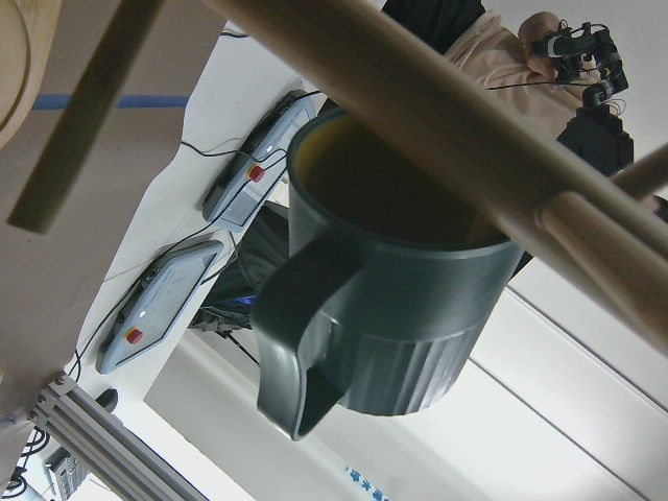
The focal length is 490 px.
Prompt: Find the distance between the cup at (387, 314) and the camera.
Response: 0.147 m

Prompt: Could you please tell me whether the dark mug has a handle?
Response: Yes, the dark mug has a handle.

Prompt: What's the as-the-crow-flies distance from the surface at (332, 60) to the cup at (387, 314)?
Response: 0.073 m

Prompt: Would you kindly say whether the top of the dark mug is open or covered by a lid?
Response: The top of the mug is open, with no lid on it.

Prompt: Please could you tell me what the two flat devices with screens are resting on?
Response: On a white surface

